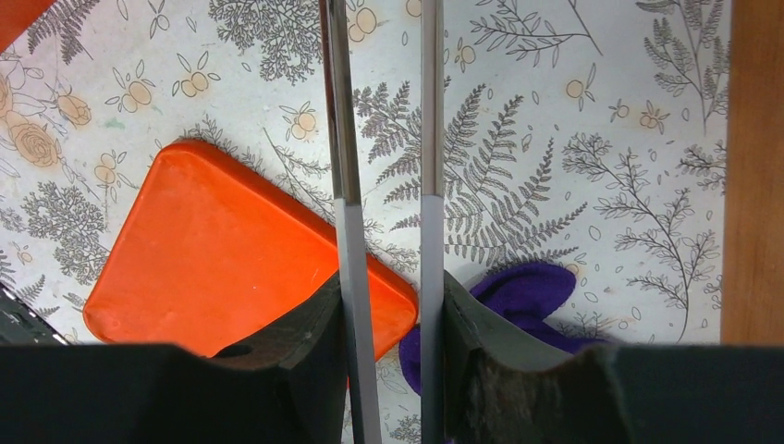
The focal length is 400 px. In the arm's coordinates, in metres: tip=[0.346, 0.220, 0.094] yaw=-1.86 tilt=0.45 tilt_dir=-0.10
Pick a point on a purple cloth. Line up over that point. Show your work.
Purple cloth: at (523, 291)
Where the gripper would land: (409, 193)
Gap right in the image ≈ 0.069 m
Gap up in the image ≈ -0.056 m
Image right, in the arm's axes = (cos(yaw), sin(yaw)) = (cos(-1.86), sin(-1.86)) = (-0.285, -0.958)
Image up, in the arm's axes = (-sin(yaw), cos(yaw)) = (0.958, -0.285)
Move = gap right × image right + gap up × image up = 0.069 × (-0.285, -0.958) + (-0.056) × (0.958, -0.285) = (-0.073, -0.050) m
Target = tip + move = (0.346, 0.220) + (-0.073, -0.050) = (0.273, 0.170) m
Length of the move = √((-0.073)² + (-0.050)²) = 0.088 m
Lined up to begin with (within 0.02 m)? 0.088 ≥ 0.02, so no
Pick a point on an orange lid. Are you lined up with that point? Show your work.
Orange lid: at (224, 253)
Where the gripper would land: (409, 193)
Gap right in the image ≈ -0.117 m
Gap up in the image ≈ -0.042 m
Image right, in the arm's axes = (cos(yaw), sin(yaw)) = (cos(-1.86), sin(-1.86)) = (-0.285, -0.958)
Image up, in the arm's axes = (-sin(yaw), cos(yaw)) = (0.958, -0.285)
Move = gap right × image right + gap up × image up = -0.117 × (-0.285, -0.958) + (-0.042) × (0.958, -0.285) = (-0.007, 0.124) m
Target = tip + move = (0.346, 0.220) + (-0.007, 0.124) = (0.339, 0.344) m
Length of the move = √((-0.007)² + 0.124²) = 0.124 m
Lined up (within 0.02 m)? 0.124 ≥ 0.02, so no
